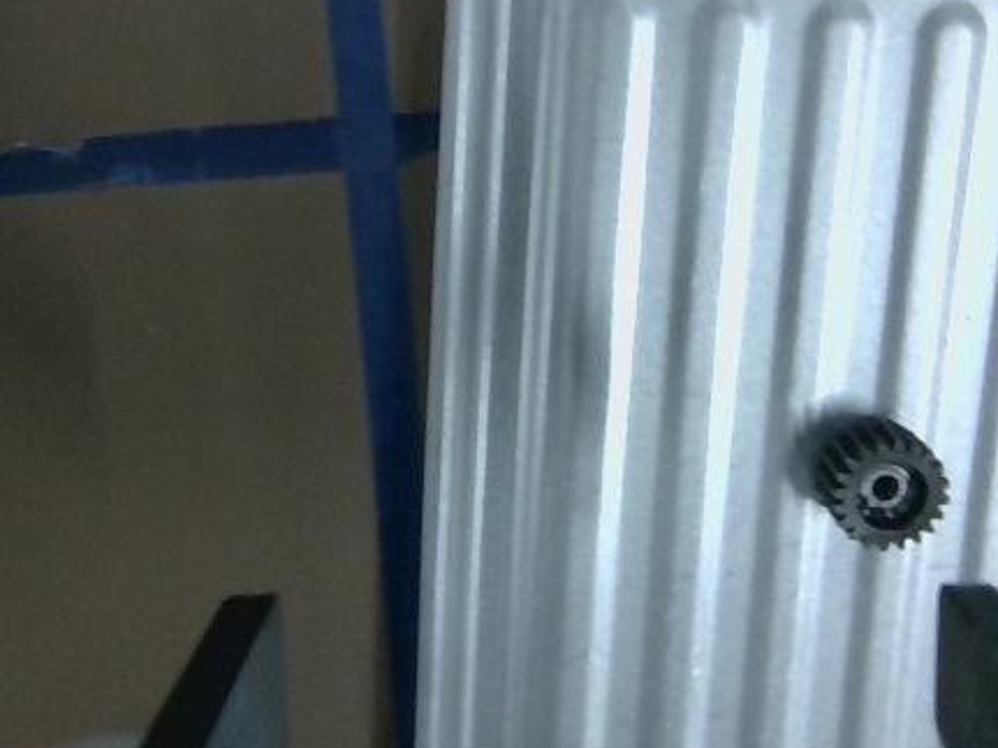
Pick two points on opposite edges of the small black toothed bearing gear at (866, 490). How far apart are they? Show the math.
Actual size ≈ 2.0 cm
Opposite edges: (838, 519), (918, 439)
Size in the image = √((918 - 838)² + (519 - 439)²) = 113 px
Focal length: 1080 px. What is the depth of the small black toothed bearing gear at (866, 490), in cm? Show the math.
Distance from the camera = focal length · actual size / size in the image = 1080 · 2.0 / 113 = 19.1 cm
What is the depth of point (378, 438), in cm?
20.7
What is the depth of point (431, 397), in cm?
20.1
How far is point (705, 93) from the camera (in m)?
0.20
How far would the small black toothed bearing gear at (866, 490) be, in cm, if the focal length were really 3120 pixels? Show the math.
Distance from the camera = focal length · actual size / size in the image = 3120 · 2.0 / 113 = 55.2 cm
